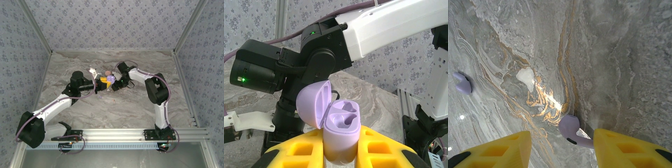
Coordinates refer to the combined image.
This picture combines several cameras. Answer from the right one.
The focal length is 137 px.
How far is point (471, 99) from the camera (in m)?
0.16
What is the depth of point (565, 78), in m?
0.10
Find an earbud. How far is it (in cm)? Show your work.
Pixel: (570, 128)
Edges: (563, 117), (583, 146)
Apparent span = sqrt((583 - 563)^2 + (146 - 117)^2) = 35 px
Physical span: about 2.6 cm
Distance = focal length * physical span / apparent span = 137 * 2.6 / 35 = 10.2 cm
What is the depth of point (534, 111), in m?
0.12
